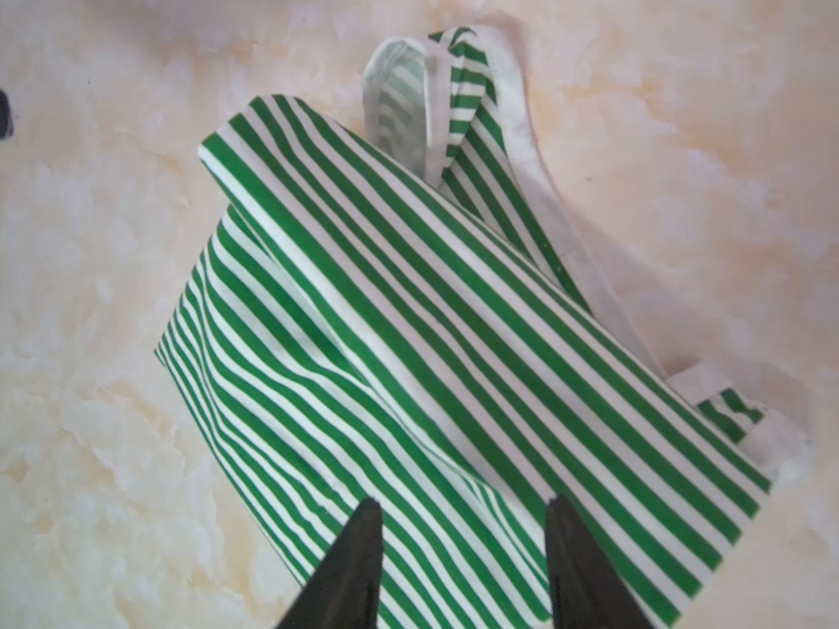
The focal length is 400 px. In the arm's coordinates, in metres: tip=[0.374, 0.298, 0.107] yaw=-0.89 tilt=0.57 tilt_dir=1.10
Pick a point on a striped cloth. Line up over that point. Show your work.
Striped cloth: at (385, 360)
Going straight down, the gripper lands at: (477, 475)
Gap right in the image ~ -0.026 m
Gap up in the image ~ 0.031 m
Image right, in the arm's axes = (cos(yaw), sin(yaw)) = (cos(-0.89), sin(-0.89)) = (0.629, -0.777)
Image up, in the arm's axes = (-sin(yaw), cos(yaw)) = (0.777, 0.629)
Move = gap right * image right + gap up * image up = -0.026 * (0.629, -0.777) + 0.031 * (0.777, 0.629) = (0.008, 0.040) m
Target = tip + move = (0.374, 0.298) + (0.008, 0.040) = (0.382, 0.338) m
Length of the move = sqrt(0.008**2 + 0.040**2) = 0.041 m
Lined up to begin with (within 0.02 m)? 0.041 >= 0.02, so no
